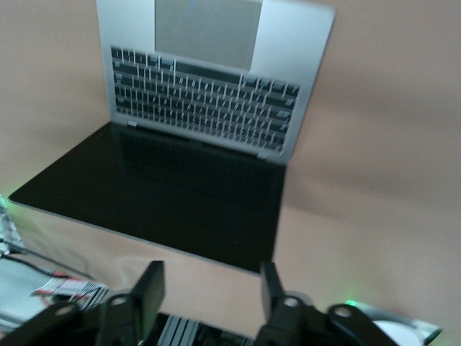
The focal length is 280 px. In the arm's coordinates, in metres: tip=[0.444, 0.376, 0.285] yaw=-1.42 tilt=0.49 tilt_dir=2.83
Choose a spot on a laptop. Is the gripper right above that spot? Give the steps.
Laptop: at (210, 78)
Where the gripper would land: (267, 114)
Gap right in the picture ≈ -0.081 m
Gap up in the picture ≈ 0.047 m
Picture right, in the arm's axes = (cos(yaw), sin(yaw)) = (cos(-1.42), sin(-1.42)) = (0.150, -0.989)
Picture up, in the arm's axes = (-sin(yaw), cos(yaw)) = (0.989, 0.150)
Move = gap right · picture right + gap up · picture up = -0.081 · (0.150, -0.989) + 0.047 · (0.989, 0.150) = (0.034, 0.087) m
New position = tip + move = (0.444, 0.376) + (0.034, 0.087) = (0.478, 0.463) m
Length of the move = √(0.034² + 0.087²) = 0.093 m
Lined up (within 0.02 m)? 0.093 ≥ 0.02, so no
